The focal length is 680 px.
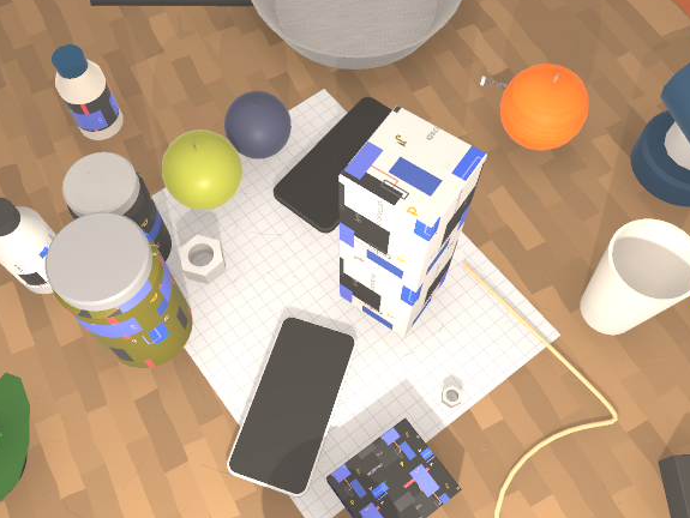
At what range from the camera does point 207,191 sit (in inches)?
24.86

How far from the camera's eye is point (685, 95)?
616 mm

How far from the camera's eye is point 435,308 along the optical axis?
63.7 centimetres

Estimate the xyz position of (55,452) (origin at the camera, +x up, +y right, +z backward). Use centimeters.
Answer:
(-16.8, -25.1, -57.7)

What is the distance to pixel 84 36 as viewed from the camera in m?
0.781

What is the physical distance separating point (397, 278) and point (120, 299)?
20.6 cm

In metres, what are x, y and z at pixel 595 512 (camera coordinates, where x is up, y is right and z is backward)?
(-0.208, 0.205, -0.560)

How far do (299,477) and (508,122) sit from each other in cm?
39.1

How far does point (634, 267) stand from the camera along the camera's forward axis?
24.15 inches

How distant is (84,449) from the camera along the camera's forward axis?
0.579 metres

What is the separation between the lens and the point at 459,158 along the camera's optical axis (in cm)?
45.8

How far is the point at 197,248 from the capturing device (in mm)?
649

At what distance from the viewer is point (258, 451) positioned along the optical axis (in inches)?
22.47

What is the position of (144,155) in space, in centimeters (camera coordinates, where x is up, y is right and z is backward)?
(10.8, -21.0, -71.1)
